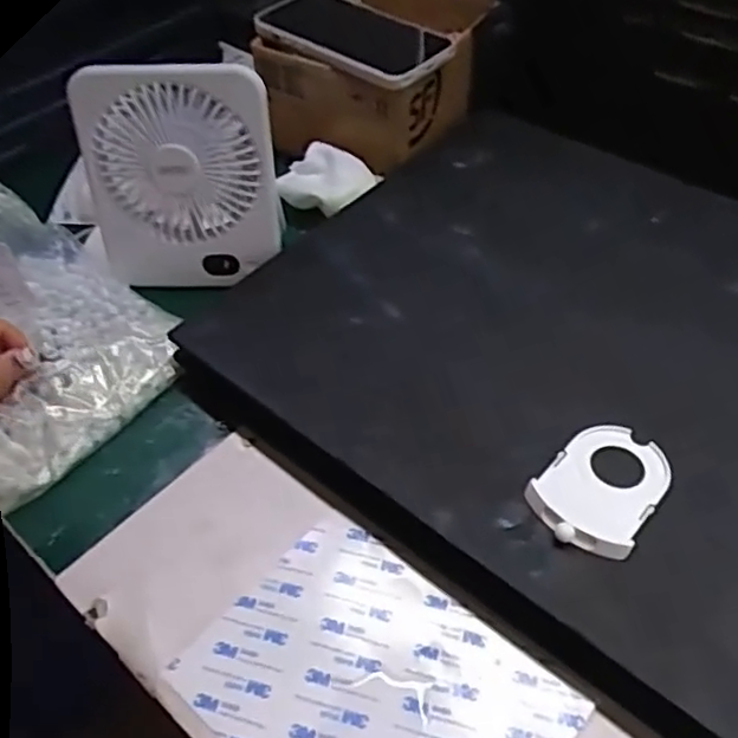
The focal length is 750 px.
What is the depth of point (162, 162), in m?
0.534
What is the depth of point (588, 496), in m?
0.398
